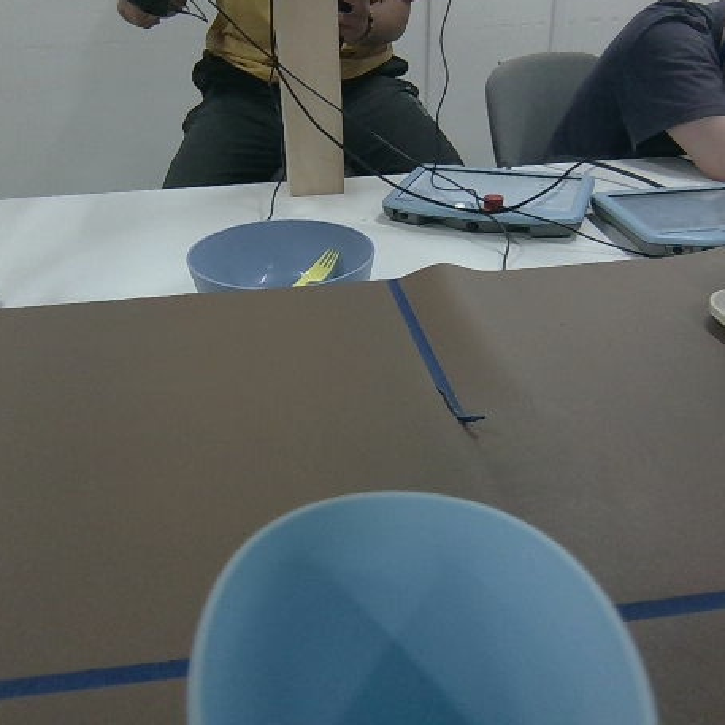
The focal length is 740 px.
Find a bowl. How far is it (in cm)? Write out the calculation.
Pixel: (254, 256)
Endpoints: (187, 260), (372, 246)
Size in the image = √((372 - 187)² + (260 - 246)²) = 186 px
Physical size ≈ 19.6 cm
Distance from the camera = focal length × physical size / size in the image = 740 × 19.6 / 186 = 78.0 cm
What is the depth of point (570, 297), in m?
0.647
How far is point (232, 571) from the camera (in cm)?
20.1
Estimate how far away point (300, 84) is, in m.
1.166
